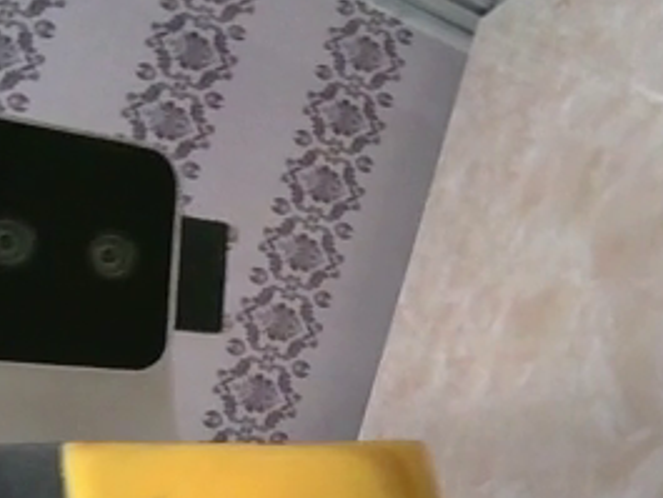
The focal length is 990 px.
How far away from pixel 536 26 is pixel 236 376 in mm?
342

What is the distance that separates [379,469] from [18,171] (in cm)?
10.1

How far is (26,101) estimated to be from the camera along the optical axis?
0.754 metres

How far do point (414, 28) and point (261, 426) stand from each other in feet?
1.187

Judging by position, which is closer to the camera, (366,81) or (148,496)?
(148,496)

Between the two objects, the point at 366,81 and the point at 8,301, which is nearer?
the point at 8,301

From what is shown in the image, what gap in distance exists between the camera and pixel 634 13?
22.42 inches

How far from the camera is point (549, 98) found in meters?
0.633

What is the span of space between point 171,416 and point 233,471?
0.280 feet

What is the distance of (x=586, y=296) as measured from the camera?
50.1 cm

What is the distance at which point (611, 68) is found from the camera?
57.0 cm

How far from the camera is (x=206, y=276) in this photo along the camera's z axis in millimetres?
197

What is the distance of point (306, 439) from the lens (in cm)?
78.3

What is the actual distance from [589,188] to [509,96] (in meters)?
0.173

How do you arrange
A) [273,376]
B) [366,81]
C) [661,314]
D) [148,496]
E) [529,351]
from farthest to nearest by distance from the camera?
[366,81]
[273,376]
[529,351]
[661,314]
[148,496]

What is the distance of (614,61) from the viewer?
57.0 cm

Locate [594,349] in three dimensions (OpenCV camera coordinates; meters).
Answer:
(0.129, 0.049, 0.475)

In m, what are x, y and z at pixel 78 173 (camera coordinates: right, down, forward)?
(-0.044, -0.013, 0.178)

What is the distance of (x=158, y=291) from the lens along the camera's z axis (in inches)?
7.24

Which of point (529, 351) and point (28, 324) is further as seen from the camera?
point (529, 351)

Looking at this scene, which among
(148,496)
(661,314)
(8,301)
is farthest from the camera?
(661,314)

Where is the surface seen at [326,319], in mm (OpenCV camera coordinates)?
(-3, 58, 804)

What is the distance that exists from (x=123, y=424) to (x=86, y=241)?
0.034m
